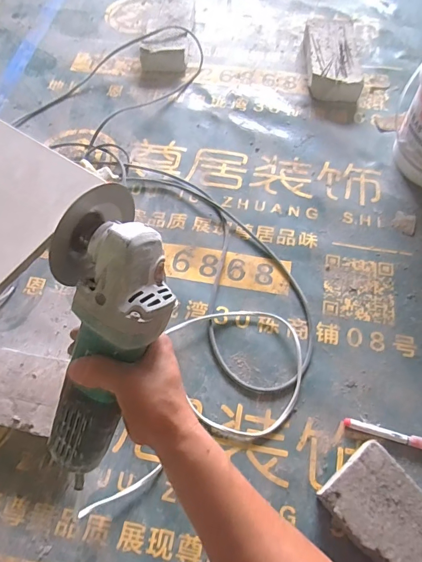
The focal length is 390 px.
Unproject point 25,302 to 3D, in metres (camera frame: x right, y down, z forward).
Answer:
(-0.313, 0.036, 0.665)

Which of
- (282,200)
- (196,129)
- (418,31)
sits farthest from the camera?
(418,31)

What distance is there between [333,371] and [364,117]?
54.4 cm

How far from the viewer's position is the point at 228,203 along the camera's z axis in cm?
74.0

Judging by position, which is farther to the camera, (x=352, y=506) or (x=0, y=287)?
(x=352, y=506)

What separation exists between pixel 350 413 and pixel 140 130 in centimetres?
67.0

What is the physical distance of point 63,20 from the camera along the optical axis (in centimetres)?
100.8

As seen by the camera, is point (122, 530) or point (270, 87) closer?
point (122, 530)

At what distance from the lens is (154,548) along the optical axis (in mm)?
504

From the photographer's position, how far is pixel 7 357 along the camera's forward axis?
573 millimetres

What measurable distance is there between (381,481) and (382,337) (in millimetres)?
215

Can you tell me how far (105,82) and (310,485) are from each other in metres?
0.90

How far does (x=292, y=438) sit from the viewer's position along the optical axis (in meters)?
0.56

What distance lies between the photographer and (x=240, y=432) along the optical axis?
0.56 m

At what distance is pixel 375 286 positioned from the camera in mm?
658

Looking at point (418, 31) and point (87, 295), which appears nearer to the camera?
point (87, 295)

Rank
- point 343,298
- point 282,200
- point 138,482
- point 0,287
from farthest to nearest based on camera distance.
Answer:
point 282,200
point 343,298
point 138,482
point 0,287

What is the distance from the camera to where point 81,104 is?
2.845 feet

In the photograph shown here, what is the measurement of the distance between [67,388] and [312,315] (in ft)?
1.31

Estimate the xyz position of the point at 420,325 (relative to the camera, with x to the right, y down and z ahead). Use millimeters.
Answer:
(333, 71, 626)

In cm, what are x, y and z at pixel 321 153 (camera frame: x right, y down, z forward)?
(22.1, -25.5, 78.6)

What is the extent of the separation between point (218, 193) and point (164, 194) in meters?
0.10

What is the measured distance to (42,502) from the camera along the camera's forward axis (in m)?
0.53
